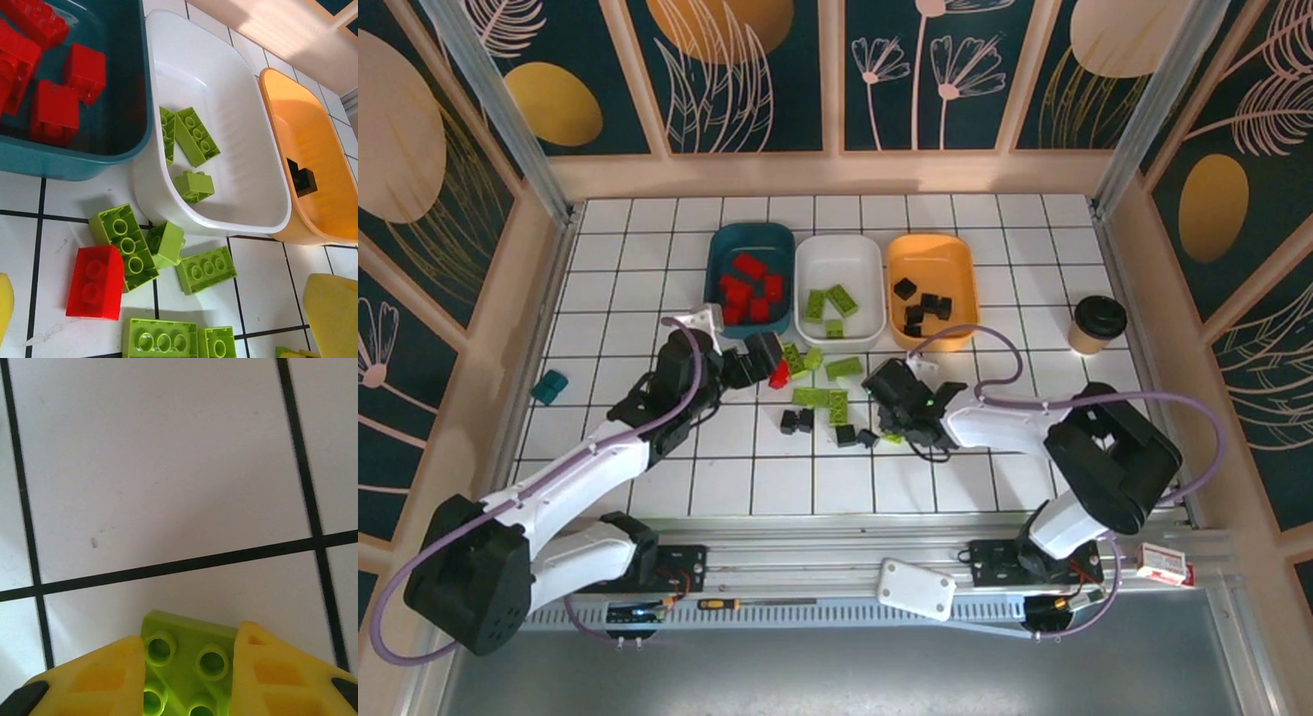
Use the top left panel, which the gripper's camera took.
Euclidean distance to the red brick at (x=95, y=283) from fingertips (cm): 12.1
